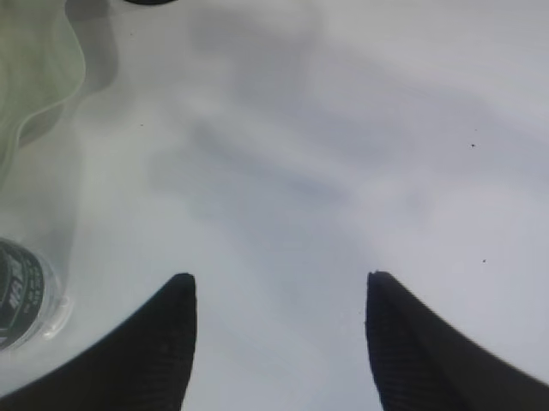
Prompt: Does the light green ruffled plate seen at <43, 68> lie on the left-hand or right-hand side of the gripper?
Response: I'm going with left.

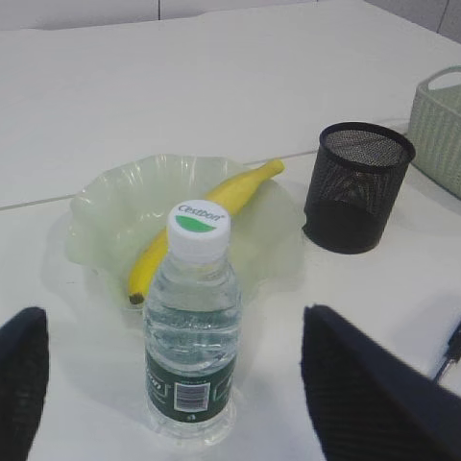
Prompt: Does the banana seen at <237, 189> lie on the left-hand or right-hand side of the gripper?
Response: I'm going with right.

